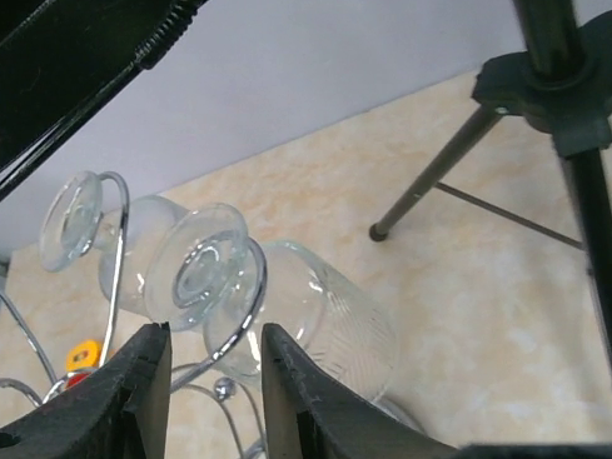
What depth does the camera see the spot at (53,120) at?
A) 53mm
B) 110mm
B
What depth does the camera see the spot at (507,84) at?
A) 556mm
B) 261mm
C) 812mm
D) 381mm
B
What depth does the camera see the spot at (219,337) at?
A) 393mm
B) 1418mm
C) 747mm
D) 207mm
D
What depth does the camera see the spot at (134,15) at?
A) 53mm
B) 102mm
B
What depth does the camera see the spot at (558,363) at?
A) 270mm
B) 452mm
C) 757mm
B
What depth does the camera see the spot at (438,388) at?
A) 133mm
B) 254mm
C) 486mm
C
